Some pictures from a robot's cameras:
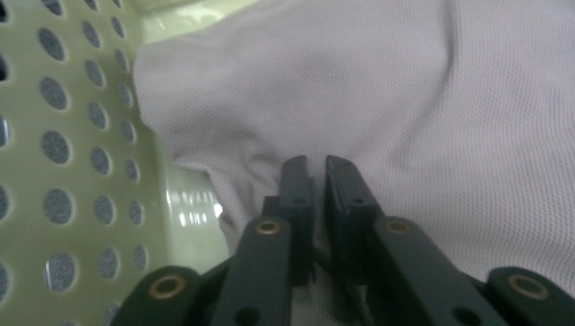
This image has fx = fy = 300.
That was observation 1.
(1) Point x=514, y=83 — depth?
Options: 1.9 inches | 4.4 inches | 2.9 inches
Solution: 4.4 inches
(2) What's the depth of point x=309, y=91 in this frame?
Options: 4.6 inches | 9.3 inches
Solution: 4.6 inches
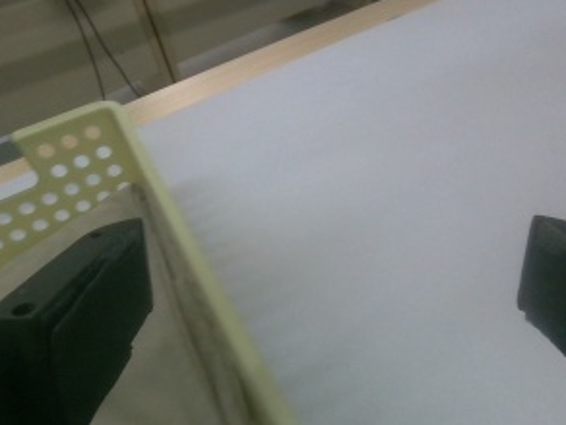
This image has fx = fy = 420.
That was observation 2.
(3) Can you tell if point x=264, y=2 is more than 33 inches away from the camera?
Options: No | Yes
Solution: Yes
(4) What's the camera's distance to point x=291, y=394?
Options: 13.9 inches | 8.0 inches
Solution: 8.0 inches
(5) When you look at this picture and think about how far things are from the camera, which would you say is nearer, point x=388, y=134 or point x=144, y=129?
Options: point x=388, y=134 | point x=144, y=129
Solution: point x=388, y=134
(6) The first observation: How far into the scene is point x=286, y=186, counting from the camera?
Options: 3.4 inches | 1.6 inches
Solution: 3.4 inches
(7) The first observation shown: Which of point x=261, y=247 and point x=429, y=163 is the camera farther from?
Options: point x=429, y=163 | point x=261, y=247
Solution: point x=429, y=163
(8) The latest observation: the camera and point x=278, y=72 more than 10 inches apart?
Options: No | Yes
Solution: Yes
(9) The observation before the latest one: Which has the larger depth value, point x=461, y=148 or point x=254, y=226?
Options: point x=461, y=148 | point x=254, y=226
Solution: point x=461, y=148
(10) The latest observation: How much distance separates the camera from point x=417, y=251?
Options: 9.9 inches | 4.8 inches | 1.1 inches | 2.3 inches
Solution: 9.9 inches
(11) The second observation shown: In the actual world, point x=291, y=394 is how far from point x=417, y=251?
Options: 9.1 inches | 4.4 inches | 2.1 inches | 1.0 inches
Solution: 4.4 inches
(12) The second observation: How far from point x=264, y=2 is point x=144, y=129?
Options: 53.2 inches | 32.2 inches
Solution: 53.2 inches
